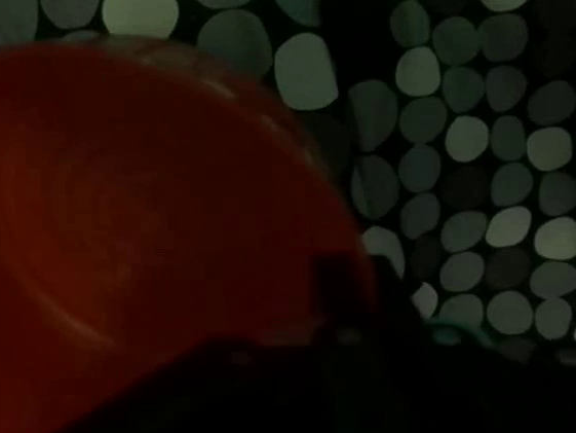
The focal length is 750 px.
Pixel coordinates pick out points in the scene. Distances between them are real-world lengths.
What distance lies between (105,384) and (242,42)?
10.03 inches

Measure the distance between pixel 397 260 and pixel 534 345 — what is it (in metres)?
0.11

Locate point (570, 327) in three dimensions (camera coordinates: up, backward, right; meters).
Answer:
(-0.071, -0.504, 0.179)

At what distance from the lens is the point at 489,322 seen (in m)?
0.49

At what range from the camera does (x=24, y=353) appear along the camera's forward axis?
0.691 feet

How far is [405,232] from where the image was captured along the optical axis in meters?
0.46

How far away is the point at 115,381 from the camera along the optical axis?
0.22m

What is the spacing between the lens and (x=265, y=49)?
427mm

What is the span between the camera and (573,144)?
474 millimetres

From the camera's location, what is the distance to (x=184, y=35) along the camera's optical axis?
42.2 cm

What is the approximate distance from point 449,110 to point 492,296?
122mm

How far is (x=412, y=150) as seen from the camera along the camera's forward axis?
1.484ft

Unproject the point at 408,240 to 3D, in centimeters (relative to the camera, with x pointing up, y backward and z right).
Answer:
(-1.4, -46.6, 7.2)

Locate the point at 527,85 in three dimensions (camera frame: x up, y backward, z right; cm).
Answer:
(7.7, -46.2, 13.9)

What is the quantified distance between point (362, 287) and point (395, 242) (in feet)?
1.03

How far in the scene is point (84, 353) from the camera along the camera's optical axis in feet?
0.72
